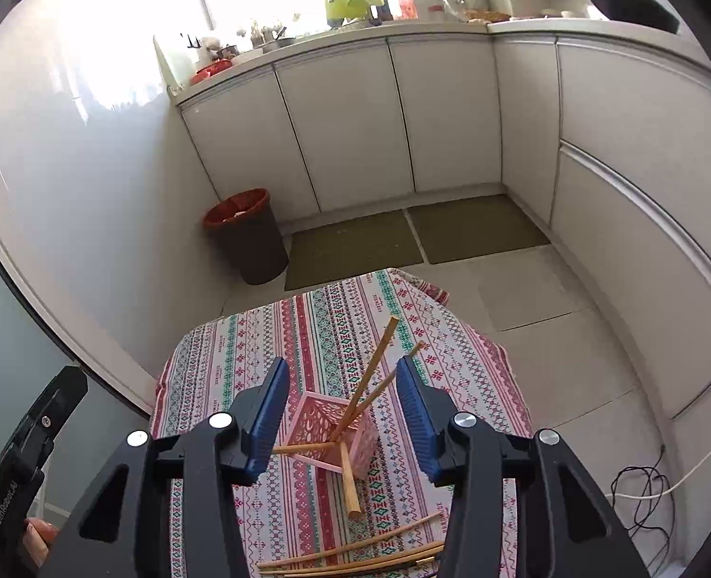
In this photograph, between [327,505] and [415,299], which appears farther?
[415,299]

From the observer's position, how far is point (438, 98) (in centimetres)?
85.5

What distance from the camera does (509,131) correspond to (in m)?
0.875

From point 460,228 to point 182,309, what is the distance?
1.007 m

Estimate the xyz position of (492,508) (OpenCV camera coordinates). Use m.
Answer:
(0.031, 0.048, 0.045)

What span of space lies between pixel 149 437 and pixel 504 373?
0.422m

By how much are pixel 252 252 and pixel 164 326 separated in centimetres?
40.6

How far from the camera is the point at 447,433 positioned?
0.075 meters

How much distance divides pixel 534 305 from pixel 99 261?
44.27 inches

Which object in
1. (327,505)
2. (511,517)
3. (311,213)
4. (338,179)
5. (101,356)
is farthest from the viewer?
(311,213)

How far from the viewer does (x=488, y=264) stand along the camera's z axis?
2.891ft

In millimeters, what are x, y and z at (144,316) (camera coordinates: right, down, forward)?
(-536, 68, 599)

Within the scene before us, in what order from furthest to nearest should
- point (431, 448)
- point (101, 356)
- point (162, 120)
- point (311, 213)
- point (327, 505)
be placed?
1. point (311, 213)
2. point (162, 120)
3. point (101, 356)
4. point (327, 505)
5. point (431, 448)

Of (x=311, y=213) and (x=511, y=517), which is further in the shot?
(x=311, y=213)

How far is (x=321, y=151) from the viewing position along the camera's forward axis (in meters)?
0.987

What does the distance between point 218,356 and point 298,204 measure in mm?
803

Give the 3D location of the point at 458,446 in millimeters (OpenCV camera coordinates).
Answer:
(30, 45, 71)

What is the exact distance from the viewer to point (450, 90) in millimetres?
829

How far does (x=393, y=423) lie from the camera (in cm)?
34.9

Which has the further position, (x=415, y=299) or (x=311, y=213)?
(x=311, y=213)

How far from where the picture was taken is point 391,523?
251mm

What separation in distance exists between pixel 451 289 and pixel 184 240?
33.79 inches

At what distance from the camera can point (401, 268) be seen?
951mm
